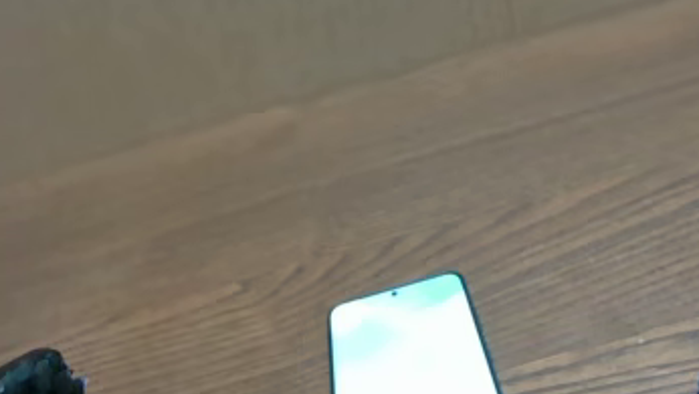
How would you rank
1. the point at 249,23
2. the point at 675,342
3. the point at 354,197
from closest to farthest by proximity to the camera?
1. the point at 675,342
2. the point at 354,197
3. the point at 249,23

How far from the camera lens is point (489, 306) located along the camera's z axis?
0.338 meters

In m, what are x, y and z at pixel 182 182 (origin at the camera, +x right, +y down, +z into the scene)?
(-0.137, -0.012, 0.555)

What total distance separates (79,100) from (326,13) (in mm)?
244

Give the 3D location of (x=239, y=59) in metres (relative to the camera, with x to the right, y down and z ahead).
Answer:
(-0.101, -0.128, 0.610)

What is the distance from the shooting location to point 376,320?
0.342m

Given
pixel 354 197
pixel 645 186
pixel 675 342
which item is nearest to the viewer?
pixel 675 342

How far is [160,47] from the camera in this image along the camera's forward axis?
0.602 m

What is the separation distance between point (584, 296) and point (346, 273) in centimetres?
13.8

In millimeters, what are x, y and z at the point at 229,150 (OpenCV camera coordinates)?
(-103, -41, 579)

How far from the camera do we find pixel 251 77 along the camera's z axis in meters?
0.620

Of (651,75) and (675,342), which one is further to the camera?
(651,75)

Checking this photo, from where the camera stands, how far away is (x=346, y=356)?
1.073 feet

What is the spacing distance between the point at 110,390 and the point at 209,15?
345mm

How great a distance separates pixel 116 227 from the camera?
52.1cm

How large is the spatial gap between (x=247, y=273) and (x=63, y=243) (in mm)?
186

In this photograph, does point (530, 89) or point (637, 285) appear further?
point (530, 89)

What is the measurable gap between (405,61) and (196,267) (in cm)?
29.0

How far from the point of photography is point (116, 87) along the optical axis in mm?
619

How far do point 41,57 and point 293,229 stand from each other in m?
0.320

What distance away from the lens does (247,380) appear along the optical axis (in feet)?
1.137

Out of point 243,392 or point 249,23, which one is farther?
point 249,23

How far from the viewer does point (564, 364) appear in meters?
0.295
